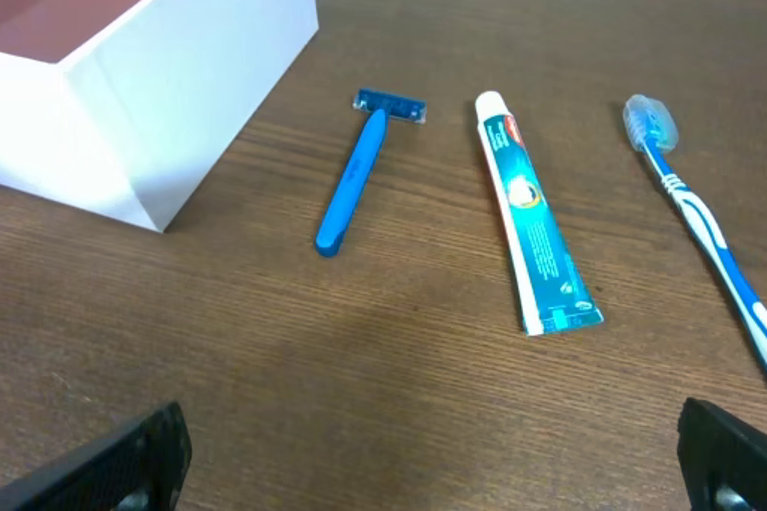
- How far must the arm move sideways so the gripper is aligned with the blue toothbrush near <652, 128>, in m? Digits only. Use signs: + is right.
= 0.133
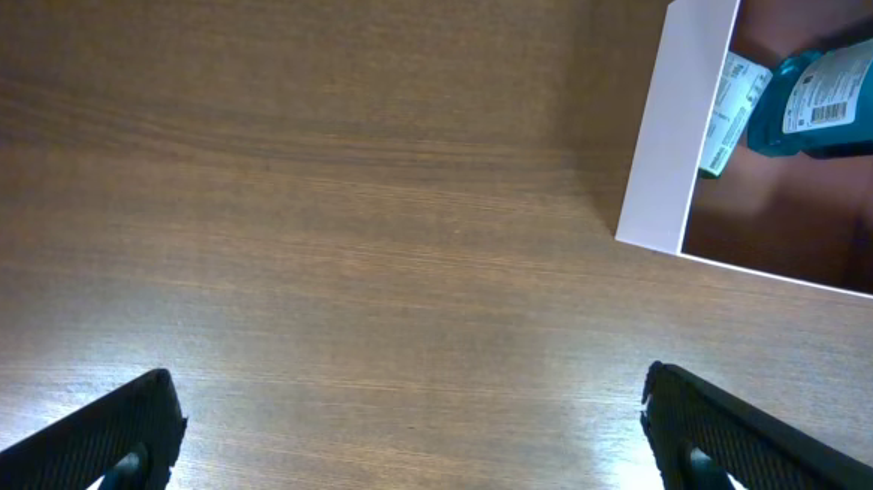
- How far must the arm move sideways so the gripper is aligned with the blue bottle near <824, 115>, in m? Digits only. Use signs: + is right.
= 0.262
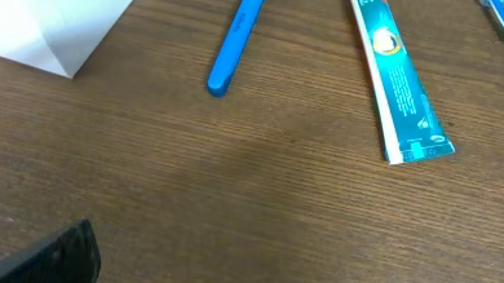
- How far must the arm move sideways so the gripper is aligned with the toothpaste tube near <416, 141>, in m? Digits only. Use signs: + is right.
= 0.060
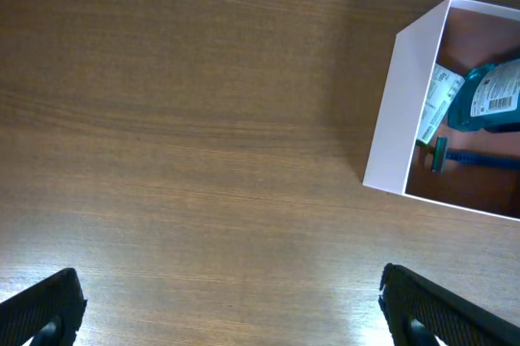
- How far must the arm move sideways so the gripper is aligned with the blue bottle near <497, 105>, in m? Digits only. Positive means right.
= 0.262
